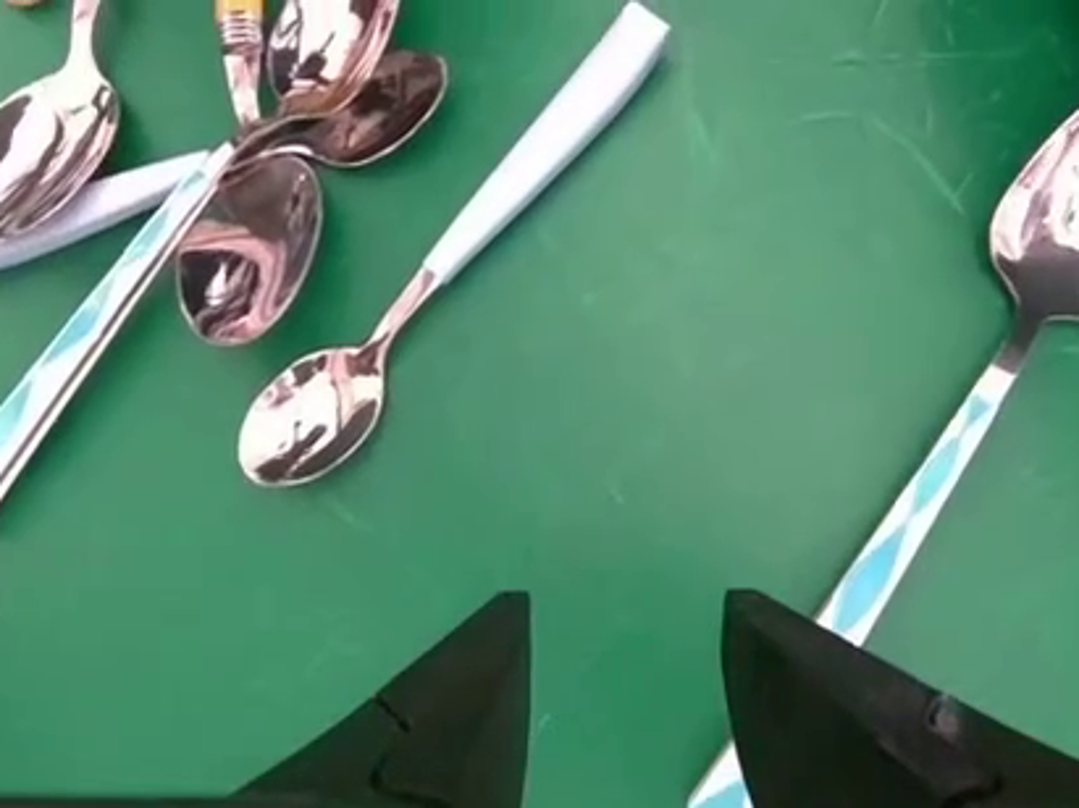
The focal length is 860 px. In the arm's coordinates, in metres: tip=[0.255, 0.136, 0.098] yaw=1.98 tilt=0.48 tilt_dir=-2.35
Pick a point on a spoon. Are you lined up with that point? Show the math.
Spoon: at (313, 415)
Where the gripper would land: (665, 587)
Error right in the picture ≈ -0.087 m
Error up in the picture ≈ 0.043 m
Picture right, in the arm's axes = (cos(yaw), sin(yaw)) = (cos(1.98), sin(1.98)) = (-0.398, 0.917)
Picture up, in the arm's axes = (-sin(yaw), cos(yaw)) = (-0.917, -0.398)
Move = error right × picture right + error up × picture up = -0.087 × (-0.398, 0.917) + 0.043 × (-0.917, -0.398) = (-0.005, -0.097) m
Target = tip + move = (0.255, 0.136) + (-0.005, -0.097) = (0.250, 0.039) m
Length of the move = √((-0.005)² + (-0.097)²) = 0.097 m
Lined up (within 0.02 m)? 0.097 ≥ 0.02, so no
